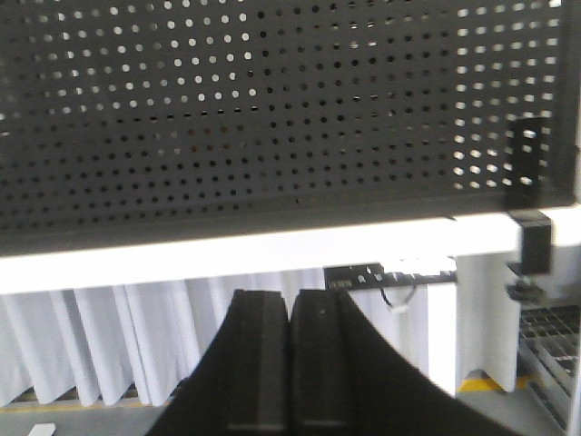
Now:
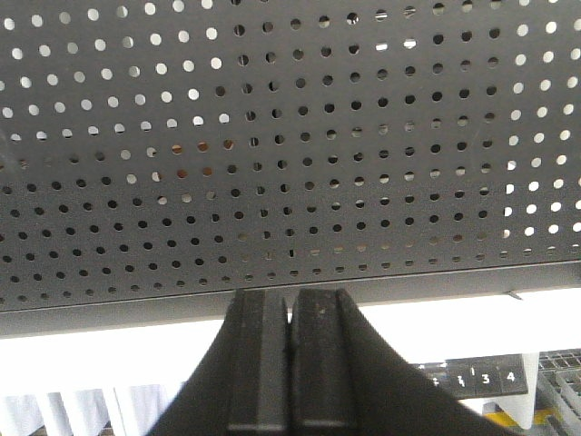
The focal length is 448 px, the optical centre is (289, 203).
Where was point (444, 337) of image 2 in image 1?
[400, 244]
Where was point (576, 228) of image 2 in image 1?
[490, 168]
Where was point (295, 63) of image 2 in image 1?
[298, 55]
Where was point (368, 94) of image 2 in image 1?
[346, 76]
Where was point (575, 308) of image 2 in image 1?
[490, 224]
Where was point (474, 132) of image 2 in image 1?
[416, 101]
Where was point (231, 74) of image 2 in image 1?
[253, 63]
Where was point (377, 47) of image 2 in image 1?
[351, 46]
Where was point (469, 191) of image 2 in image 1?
[415, 142]
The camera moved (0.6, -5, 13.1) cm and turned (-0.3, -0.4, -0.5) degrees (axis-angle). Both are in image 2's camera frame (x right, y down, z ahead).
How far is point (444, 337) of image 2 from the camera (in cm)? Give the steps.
Same point in image 1: (400, 244)
Lens distortion: small
With the camera's turn undone = (400, 244) rotated by (0.3, 0.4, 0.5) degrees = (403, 243)
Parallax in y = 243 − 337 = -94 px
Pixels from centre = 243 − 203 = 40 px
Depth = (focal length × move down − pixels from centre × move ahead) / parallax = (448 × (-5) − 40 × 13.1) / (-94) = (-2240 − 524) / (-94) = -2764 / (-94) = 29.4 cm
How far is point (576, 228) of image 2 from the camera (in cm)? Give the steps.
Same point in image 1: (490, 168)
Lens distortion: small
With the camera's turn undone = (490, 168) rotated by (0.3, 0.4, 0.5) degrees = (494, 167)
Parallax in x = 494 − 576 = -82 px
Pixels from centre = 494 − 289 = 205 px
Depth = (focal length × move right − pixels from centre × move ahead) / parallax = (448 × 0.6 − 205 × 13.1) / (-82) = (268.8 − 2685.5) / (-82) = -2416.7 / (-82) = 29.5 cm
